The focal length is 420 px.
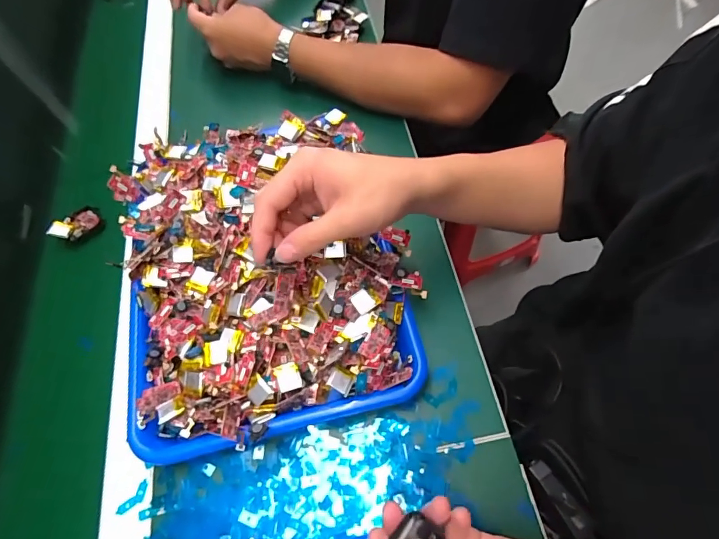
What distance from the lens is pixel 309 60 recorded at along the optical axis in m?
0.522

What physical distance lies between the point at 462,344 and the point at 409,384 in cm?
7.3

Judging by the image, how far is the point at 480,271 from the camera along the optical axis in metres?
1.084

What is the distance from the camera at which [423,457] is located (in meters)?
0.346

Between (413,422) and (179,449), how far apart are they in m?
0.190

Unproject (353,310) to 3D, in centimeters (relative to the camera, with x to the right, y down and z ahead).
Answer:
(-0.5, 3.5, 36.1)

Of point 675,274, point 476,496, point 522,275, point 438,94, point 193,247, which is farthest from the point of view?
point 522,275

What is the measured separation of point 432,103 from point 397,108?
0.047 meters

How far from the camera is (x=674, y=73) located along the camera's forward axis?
0.916ft

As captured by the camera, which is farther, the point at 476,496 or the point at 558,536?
the point at 558,536

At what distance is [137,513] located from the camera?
34.2 centimetres

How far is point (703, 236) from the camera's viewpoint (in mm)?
245

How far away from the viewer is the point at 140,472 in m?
0.356

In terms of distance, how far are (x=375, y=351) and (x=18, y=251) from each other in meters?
1.230

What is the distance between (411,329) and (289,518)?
0.179 meters

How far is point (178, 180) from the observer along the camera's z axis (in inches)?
15.79

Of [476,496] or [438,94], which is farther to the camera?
[438,94]

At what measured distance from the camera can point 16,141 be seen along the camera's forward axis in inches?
41.85

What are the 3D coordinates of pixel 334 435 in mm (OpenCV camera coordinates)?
(-21, 142, 359)

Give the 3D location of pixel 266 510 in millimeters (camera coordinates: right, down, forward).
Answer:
(-74, 192, 337)

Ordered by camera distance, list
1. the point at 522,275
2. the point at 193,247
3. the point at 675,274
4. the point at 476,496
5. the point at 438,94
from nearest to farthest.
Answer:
the point at 675,274 → the point at 476,496 → the point at 193,247 → the point at 438,94 → the point at 522,275

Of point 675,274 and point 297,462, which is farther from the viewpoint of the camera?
point 297,462

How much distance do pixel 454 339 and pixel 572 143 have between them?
7.96 inches
